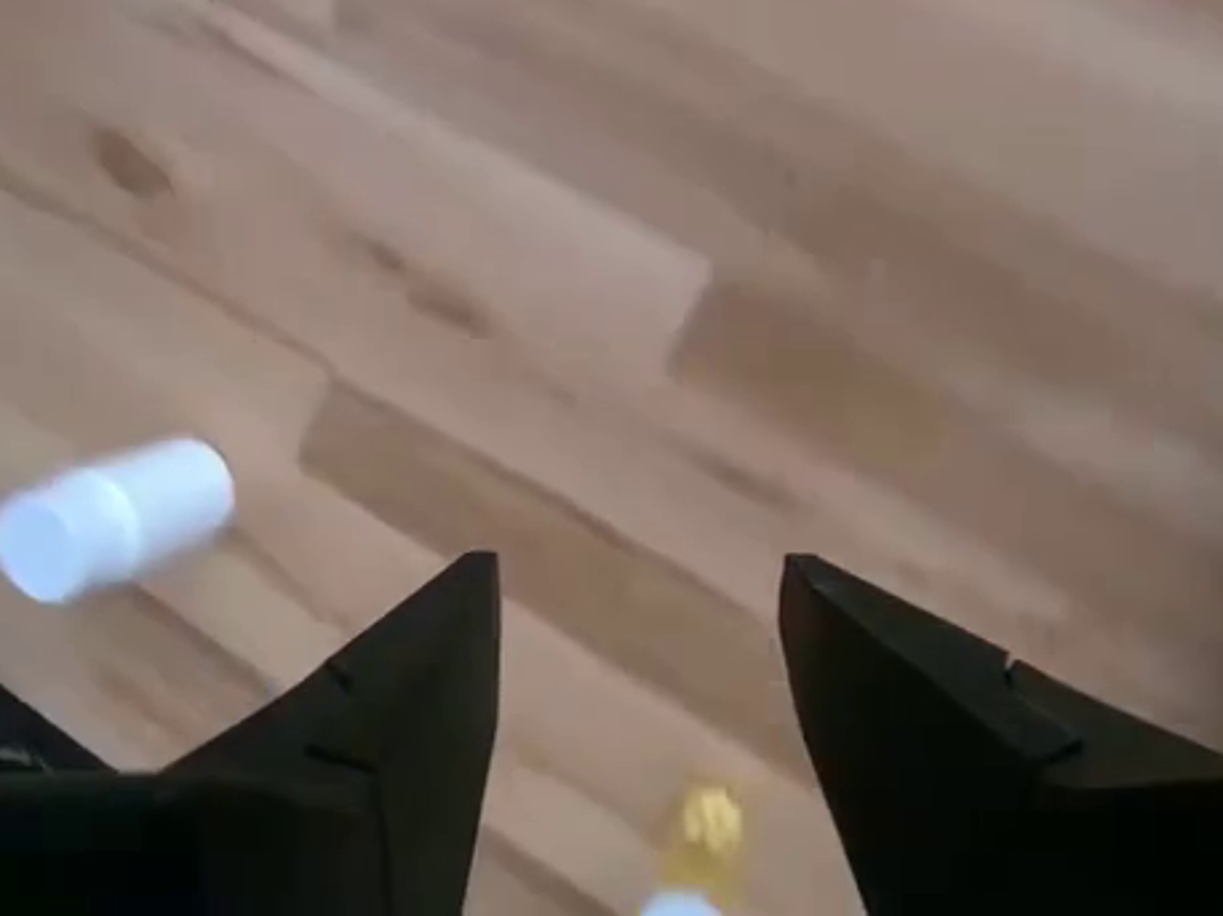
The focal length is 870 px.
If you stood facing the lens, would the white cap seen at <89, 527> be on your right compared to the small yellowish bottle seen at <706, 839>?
yes

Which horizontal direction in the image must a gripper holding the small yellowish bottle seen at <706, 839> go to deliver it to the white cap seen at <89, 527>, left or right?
left

